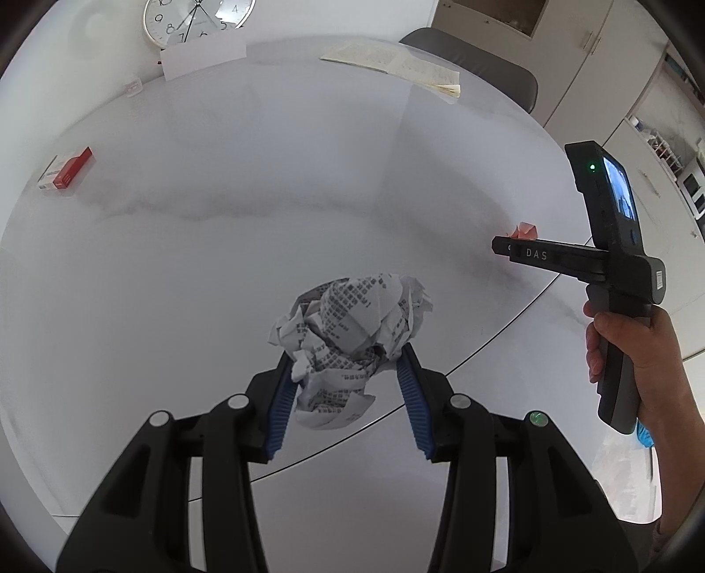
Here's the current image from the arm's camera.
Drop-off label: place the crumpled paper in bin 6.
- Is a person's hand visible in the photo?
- Yes, a hand is visible on the right side.
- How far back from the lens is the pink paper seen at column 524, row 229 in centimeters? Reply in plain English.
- The picture puts the pink paper seen at column 524, row 229 at a depth of 24.9 cm.
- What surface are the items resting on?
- A glossy white table
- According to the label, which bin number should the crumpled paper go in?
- The crumpled paper should go in bin 6.
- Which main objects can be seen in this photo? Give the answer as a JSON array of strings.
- ["crumpled printed paper", "black gripper jaws", "hand holding a black device with a screen", "small pink-red object", "red and white box", "round clock", "open booklet", "white table", "grey chair", "cabinets"]
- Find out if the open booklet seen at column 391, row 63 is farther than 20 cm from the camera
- Yes
